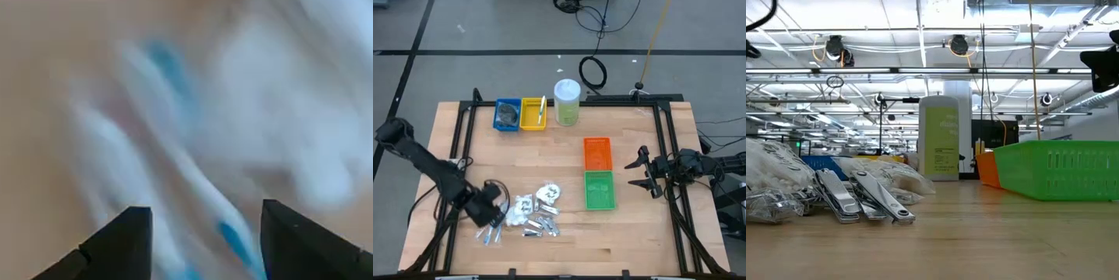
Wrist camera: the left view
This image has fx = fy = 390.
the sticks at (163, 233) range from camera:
16.7 centimetres
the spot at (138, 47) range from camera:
15.2 centimetres
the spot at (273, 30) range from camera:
16.9 centimetres
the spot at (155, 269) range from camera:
16.8 centimetres
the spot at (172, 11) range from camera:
15.4 centimetres
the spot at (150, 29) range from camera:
15.2 centimetres
